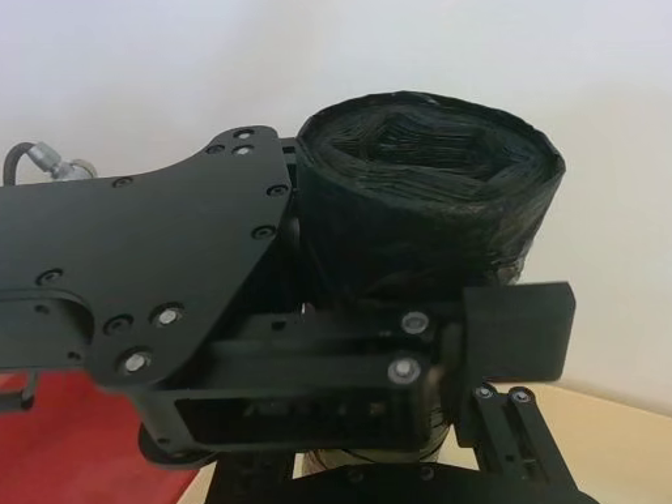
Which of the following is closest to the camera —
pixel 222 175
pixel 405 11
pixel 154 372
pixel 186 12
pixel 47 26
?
pixel 154 372

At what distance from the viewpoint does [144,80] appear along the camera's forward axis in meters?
0.354

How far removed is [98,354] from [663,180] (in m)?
0.248

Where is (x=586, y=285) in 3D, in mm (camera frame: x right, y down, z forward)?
(143, 19, 286)

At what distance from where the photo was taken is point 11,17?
0.376 meters

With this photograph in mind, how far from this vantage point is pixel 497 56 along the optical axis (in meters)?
0.241

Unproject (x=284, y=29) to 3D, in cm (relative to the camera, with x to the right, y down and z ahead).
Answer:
(-2.8, -12.3, 28.5)

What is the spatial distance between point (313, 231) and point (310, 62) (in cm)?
20.1

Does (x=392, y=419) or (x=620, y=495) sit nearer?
(x=392, y=419)

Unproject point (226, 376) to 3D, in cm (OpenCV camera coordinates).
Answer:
(-2.0, 2.3, 9.4)

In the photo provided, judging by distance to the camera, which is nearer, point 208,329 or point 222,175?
point 208,329

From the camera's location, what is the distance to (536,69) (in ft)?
0.771

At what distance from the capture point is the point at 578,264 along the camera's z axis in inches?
11.07

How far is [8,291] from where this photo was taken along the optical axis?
0.101m

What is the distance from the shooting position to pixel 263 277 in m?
0.113

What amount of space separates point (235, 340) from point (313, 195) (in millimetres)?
35

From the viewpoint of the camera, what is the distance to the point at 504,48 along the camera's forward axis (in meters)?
0.238

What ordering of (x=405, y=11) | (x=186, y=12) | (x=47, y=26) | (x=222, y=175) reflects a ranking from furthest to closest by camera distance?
1. (x=47, y=26)
2. (x=186, y=12)
3. (x=405, y=11)
4. (x=222, y=175)

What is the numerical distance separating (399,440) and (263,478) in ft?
0.138

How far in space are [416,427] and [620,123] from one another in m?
0.201

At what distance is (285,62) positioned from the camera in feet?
0.973

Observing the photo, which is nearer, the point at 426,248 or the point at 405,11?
the point at 426,248

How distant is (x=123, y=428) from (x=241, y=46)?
30.4 cm
